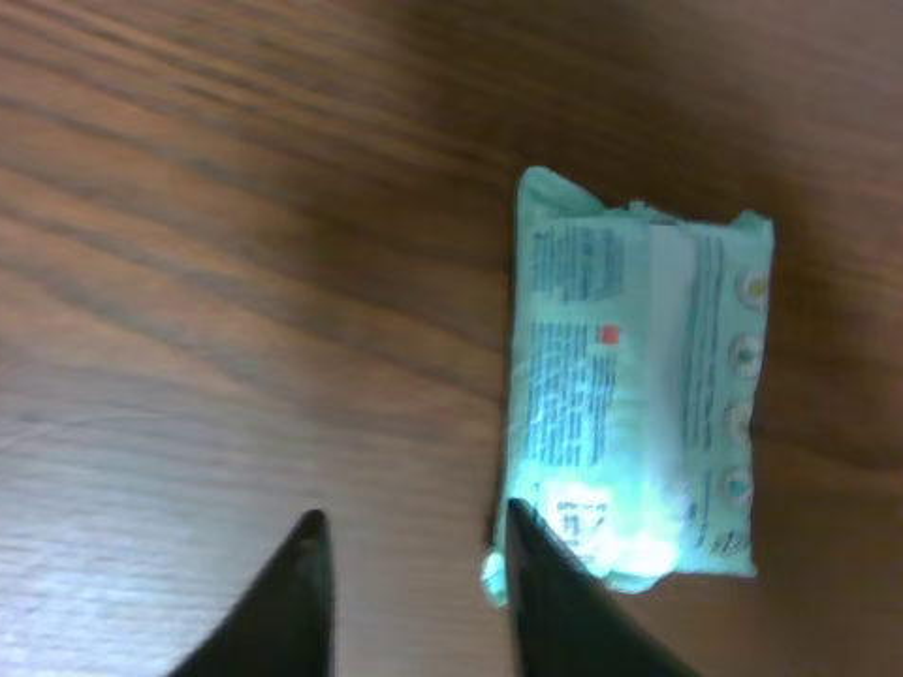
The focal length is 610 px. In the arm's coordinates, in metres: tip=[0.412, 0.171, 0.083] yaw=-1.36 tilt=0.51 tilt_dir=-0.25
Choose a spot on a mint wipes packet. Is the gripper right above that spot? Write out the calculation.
Mint wipes packet: pixel (640, 320)
Spot straight below the gripper: (331, 461)
Error right in the picture ≈ 0.090 m
Error up in the picture ≈ 0.042 m
Picture right, in the arm's axes = (cos(yaw), sin(yaw)) = (cos(-1.36), sin(-1.36)) = (0.209, -0.978)
Picture up, in the arm's axes = (-sin(yaw), cos(yaw)) = (0.978, 0.209)
Move = error right × picture right + error up × picture up = 0.090 × (0.209, -0.978) + 0.042 × (0.978, 0.209) = (0.060, -0.079) m
Goal = tip + move = (0.412, 0.171) + (0.060, -0.079) = (0.472, 0.092) m
Length of the move = √(0.060² + (-0.079)²) = 0.099 m
Lined up (within 0.02 m)? 0.099 ≥ 0.02, so no
